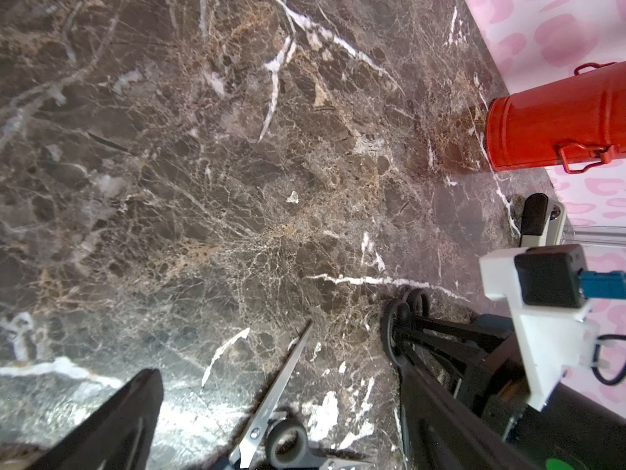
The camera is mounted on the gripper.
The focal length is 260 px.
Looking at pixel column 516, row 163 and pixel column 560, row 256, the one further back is pixel column 516, row 163.
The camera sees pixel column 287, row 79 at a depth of 7.0 inches.
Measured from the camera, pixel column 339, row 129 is 8.3 inches away.
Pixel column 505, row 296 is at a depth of 7.2 inches.
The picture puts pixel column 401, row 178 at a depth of 10.4 inches.
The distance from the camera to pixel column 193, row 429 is 6.1 inches.
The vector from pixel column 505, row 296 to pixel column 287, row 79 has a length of 7.6 inches.
